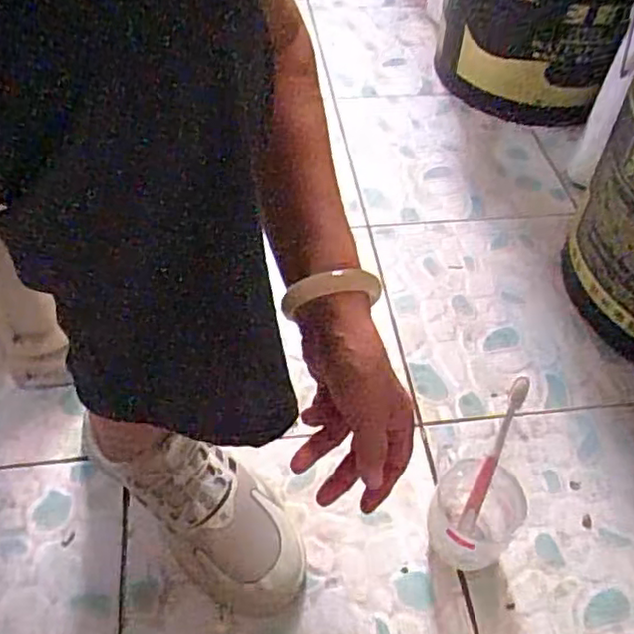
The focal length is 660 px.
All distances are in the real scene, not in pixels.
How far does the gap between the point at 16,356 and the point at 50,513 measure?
0.161m

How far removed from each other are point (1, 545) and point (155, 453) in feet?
0.641

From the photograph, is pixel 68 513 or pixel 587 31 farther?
pixel 587 31

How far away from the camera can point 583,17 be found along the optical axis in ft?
2.909

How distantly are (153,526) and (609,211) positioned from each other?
1.814 feet

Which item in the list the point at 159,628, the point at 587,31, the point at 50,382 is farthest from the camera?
the point at 587,31

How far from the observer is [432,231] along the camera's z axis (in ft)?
2.863

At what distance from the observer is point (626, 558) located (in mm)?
609

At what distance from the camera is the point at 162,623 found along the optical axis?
1.846ft

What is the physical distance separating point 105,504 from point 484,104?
0.796 metres

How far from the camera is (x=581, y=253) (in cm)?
76.2

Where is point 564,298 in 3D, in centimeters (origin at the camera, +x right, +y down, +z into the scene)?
(29.6, -2.2, 78.7)

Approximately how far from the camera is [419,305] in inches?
31.04

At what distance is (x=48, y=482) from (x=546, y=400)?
0.514 metres

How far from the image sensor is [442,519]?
1.995ft

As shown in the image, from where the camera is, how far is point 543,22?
920mm

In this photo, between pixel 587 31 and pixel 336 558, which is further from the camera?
pixel 587 31

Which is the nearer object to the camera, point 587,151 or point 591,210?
point 591,210

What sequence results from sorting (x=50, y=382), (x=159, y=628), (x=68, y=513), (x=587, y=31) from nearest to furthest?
(x=159, y=628) < (x=68, y=513) < (x=50, y=382) < (x=587, y=31)

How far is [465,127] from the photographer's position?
3.364 feet

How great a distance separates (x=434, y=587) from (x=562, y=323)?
343 mm

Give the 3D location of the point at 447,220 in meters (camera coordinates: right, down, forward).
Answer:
(0.175, -0.130, 0.889)

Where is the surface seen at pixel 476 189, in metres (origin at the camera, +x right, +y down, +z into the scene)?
(0.227, -0.181, 0.938)
